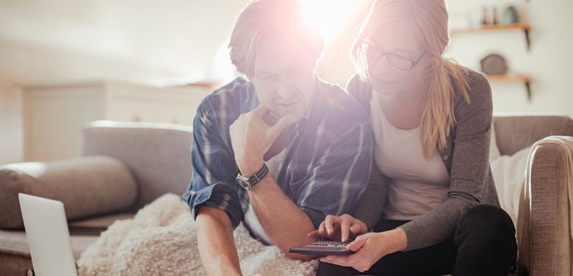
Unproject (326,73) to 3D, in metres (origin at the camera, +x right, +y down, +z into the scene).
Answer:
(0.26, -0.42, 3.35)

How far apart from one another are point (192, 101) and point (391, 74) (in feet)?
7.57

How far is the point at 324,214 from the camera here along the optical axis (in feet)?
3.47

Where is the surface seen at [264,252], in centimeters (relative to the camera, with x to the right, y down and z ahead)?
(-5, 26, 116)

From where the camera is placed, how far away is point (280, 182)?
1146 mm

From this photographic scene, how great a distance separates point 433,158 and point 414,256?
218mm

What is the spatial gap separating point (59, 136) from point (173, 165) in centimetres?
118

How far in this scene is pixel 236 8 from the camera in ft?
10.4

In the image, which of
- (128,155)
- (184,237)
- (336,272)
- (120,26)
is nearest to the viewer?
(336,272)

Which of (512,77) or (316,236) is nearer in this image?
(316,236)

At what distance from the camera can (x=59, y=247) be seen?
905mm

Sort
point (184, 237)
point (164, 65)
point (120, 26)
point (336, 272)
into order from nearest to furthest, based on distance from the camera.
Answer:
1. point (336, 272)
2. point (184, 237)
3. point (120, 26)
4. point (164, 65)

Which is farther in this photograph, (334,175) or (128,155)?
(128,155)

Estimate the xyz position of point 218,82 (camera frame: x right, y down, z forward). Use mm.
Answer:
(-478, -388, 3607)

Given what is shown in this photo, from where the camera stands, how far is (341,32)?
307 cm

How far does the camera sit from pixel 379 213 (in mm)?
1149

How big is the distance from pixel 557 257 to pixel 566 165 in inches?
7.2

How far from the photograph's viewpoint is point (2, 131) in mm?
2590

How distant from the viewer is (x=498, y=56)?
3.93 metres

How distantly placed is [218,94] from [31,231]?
48cm

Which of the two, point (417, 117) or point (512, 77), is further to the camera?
point (512, 77)

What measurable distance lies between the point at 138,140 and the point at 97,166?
0.20m

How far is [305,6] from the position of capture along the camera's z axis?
109cm
